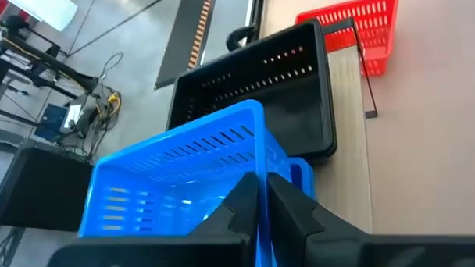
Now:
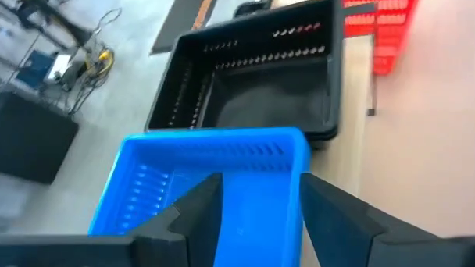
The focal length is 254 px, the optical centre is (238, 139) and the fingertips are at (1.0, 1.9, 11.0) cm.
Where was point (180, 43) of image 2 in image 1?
[179, 83]
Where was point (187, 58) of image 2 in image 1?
[187, 96]
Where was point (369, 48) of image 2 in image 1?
[356, 56]
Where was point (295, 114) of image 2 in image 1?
[298, 132]
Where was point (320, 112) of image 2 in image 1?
[319, 128]
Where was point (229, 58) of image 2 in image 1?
[226, 89]
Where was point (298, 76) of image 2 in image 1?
[294, 96]
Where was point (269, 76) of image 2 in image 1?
[267, 99]
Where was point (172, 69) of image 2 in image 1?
[175, 108]
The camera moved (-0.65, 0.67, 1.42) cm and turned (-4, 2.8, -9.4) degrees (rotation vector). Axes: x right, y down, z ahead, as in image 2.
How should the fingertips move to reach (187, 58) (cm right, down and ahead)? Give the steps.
In image 1: (187, 96)
Lens distortion: small
Without the rotation = (187, 96) rotated by (4, -2.8, 9.4) degrees = (183, 68)
Disparity in y = 68 − 58 = 10 px
Pixels from centre = 68 − 139 = -71 px
Depth = (focal length × move down − pixels from centre × move ahead) ÷ disparity = (254 × 0.67 − (-71) × 1.42) ÷ 10 = (170.18 − (-100.82)) ÷ 10 = 271 ÷ 10 = 27.1 cm
Right of the camera ≈ -5.6 cm
Down from the camera ≈ -8.7 cm
From the fingertips = (right, down, depth) − fingertips = (-5.6, -8.7, 27.1) − (1.0, 1.9, 11.0) = (-6.6, -10.6, 16.1) cm
Is that point where the fingertips would close? no
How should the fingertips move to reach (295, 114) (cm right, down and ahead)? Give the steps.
In image 1: (298, 132)
Lens distortion: small
Without the rotation = (298, 132) rotated by (4, -2.8, 9.4) degrees = (287, 123)
Disparity in y = 123 − 114 = 9 px, too small to triangulate
Estimated depth ≈ 23.0 cm
Right of the camera = (x − centre x) × depth ÷ focal length = (295 − 238) × 23.0 ÷ 254 = 5.2 cm
Down from the camera = (y − centre y) × depth ÷ focal length = (114 − 139) × 23.0 ÷ 254 = -2.3 cm
From the fingertips = (right, down, depth) − fingertips = (5.2, -2.3, 23.0) − (1.0, 1.9, 11.0) = (4.2, -4.2, 12.0) cm
Is that point where the fingertips would close? no
